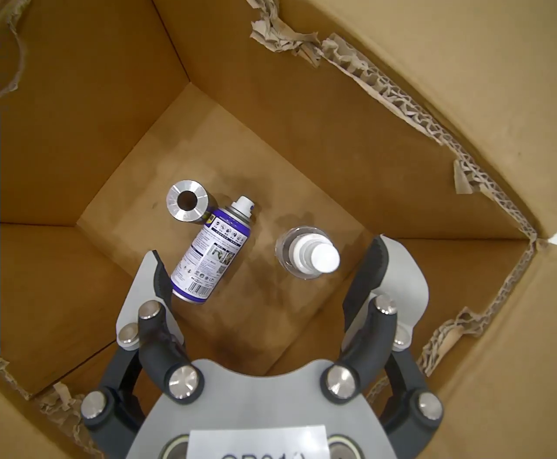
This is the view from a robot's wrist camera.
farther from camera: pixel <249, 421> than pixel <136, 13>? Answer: No.
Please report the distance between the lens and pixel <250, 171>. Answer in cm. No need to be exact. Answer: About 25 cm.
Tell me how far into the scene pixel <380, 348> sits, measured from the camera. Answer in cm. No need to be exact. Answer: Depth: 6 cm.
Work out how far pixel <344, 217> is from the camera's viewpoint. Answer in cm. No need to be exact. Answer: That's 25 cm.
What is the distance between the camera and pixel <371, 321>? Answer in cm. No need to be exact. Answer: Estimated at 7 cm.
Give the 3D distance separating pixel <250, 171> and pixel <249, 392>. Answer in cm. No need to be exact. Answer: Approximately 22 cm.
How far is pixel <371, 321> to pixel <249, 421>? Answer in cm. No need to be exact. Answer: Around 5 cm, point to point.
